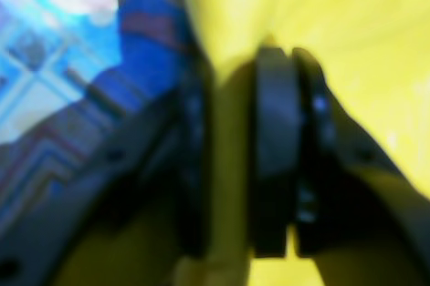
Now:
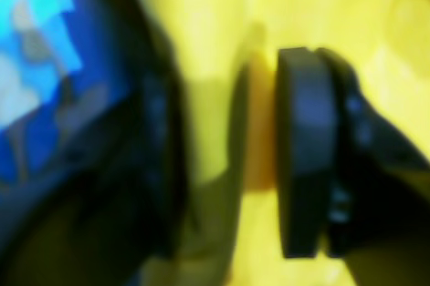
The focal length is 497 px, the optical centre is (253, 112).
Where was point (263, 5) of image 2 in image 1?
out of view
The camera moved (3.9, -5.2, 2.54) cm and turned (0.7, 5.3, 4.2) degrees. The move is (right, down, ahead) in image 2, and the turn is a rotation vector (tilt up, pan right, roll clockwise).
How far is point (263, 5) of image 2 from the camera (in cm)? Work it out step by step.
Match in image 1: out of view, so can't triangulate
Depth by eye ≈ 12.2 cm
